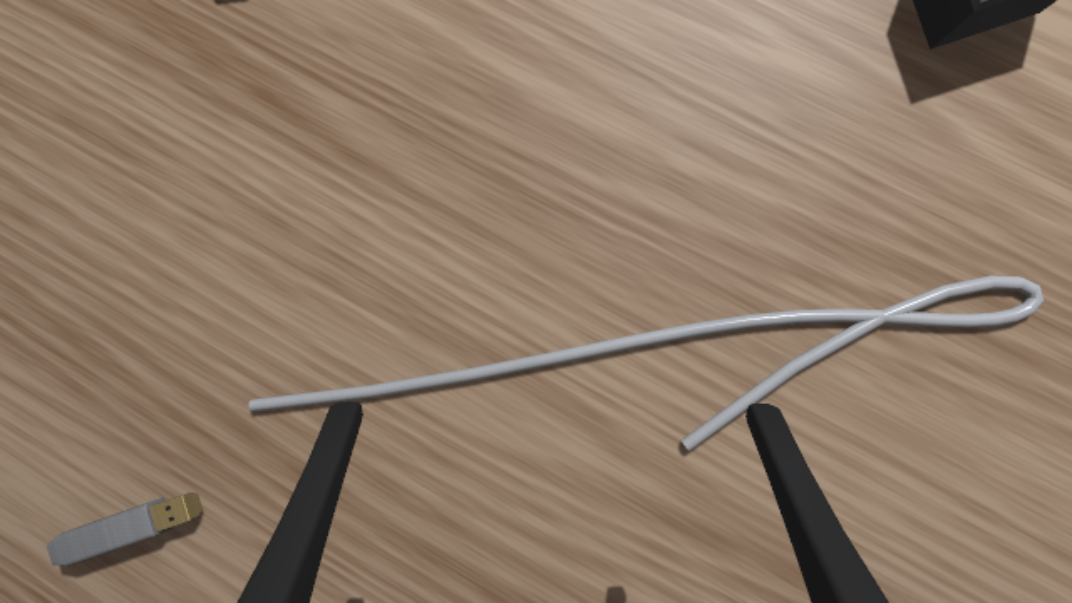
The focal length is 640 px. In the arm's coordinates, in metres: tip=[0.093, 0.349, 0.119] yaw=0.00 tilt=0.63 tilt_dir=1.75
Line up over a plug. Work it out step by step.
Plug: at (123, 530)
Where the gripper would land if lowered straight down: (579, 371)
Offset right in the picture: about -0.142 m
Offset up in the picture: about -0.051 m
Picture right, in the arm's axes = (cos(yaw), sin(yaw)) = (cos(0.00), sin(0.00)) = (1.000, 0.000)
Picture up, in the arm's axes = (-sin(yaw), cos(yaw)) = (0.000, 1.000)
Move = offset right * picture right + offset up * picture up = -0.142 * (1.000, 0.000) + (-0.051) * (0.000, 1.000) = (-0.142, -0.051) m
New position = tip + move = (0.093, 0.349) + (-0.142, -0.051) = (-0.049, 0.298) m
Distance to move = sqrt((-0.142)^2 + (-0.051)^2) = 0.151 m
Lined up before moving (within 0.02 m)? 0.151 >= 0.02, so no
